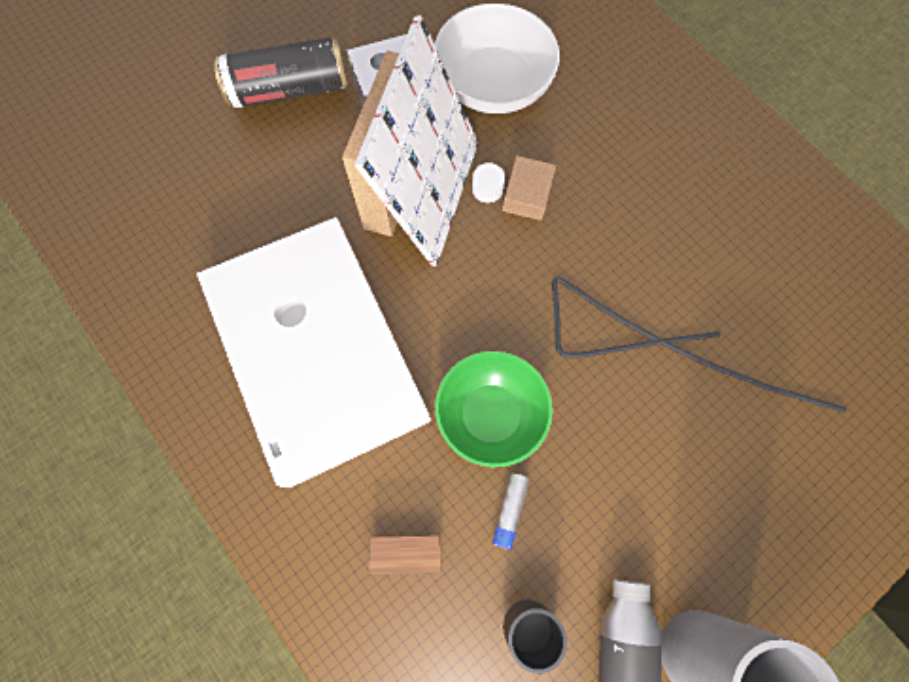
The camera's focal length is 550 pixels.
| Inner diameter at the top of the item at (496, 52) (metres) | 0.13 |
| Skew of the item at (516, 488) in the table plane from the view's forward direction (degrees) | 15 |
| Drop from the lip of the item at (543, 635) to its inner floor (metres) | 0.05 |
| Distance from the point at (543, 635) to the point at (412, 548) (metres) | 0.14 |
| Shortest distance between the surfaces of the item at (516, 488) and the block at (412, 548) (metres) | 0.05 |
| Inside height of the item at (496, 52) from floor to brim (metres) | 0.04 |
